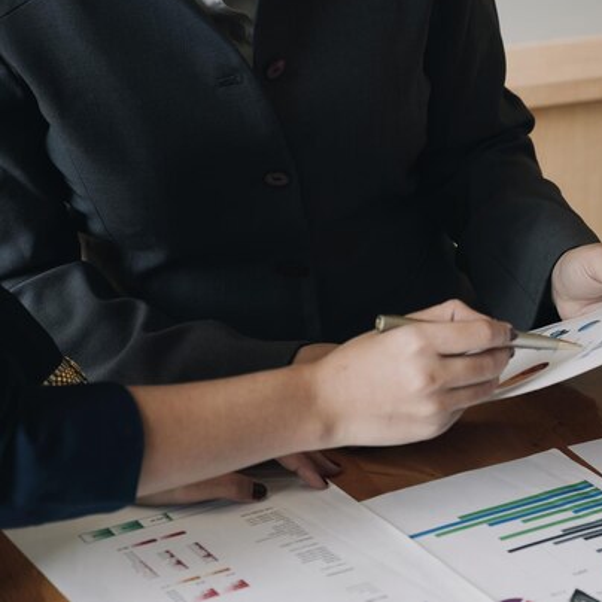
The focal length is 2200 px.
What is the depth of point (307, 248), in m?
1.73
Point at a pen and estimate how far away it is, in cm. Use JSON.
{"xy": [516, 343], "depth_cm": 143.8}
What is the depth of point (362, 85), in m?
1.70
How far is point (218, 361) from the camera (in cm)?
156.0
